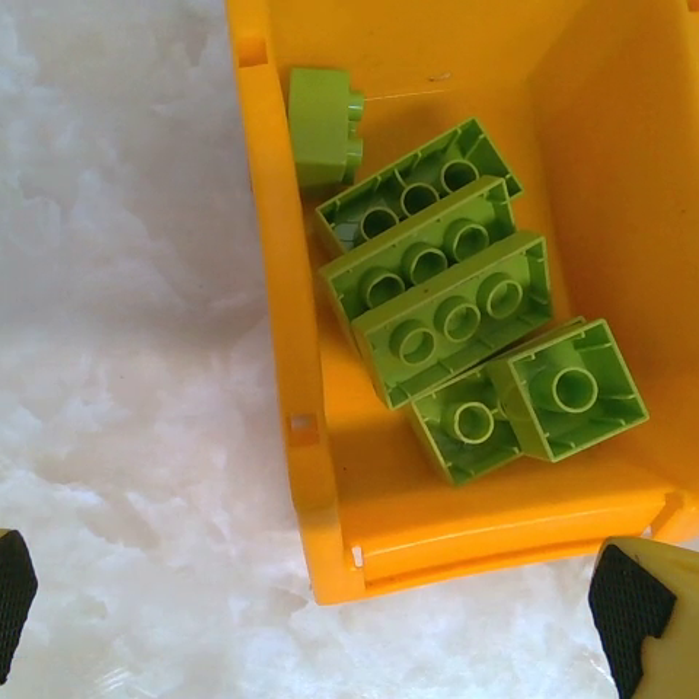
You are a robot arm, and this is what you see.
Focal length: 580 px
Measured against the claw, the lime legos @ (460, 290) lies right.
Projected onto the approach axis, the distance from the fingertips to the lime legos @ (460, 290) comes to 10.0 centimeters.
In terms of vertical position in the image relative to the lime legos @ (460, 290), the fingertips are further down.
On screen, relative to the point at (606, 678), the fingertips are higher.
